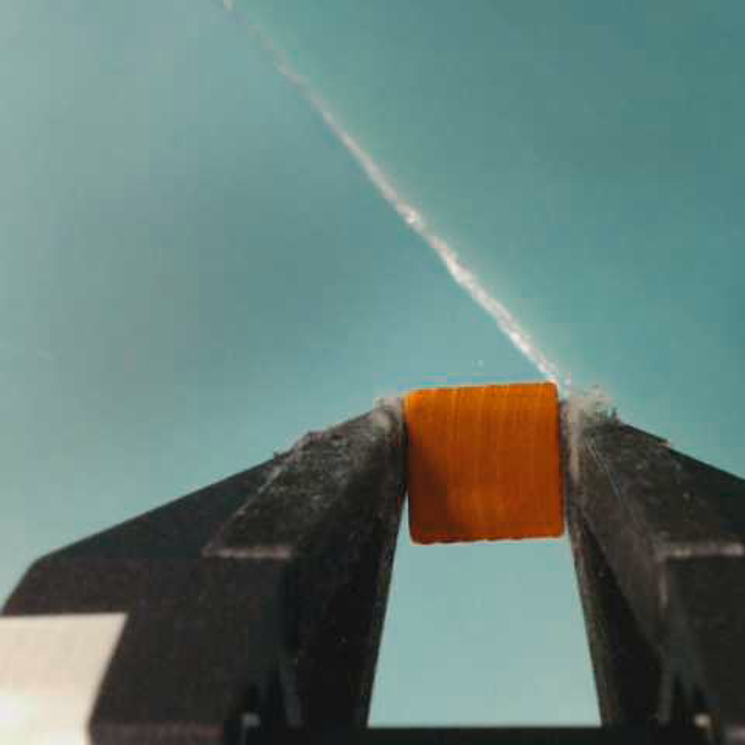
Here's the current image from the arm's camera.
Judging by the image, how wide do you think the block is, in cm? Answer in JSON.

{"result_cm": 2.1}

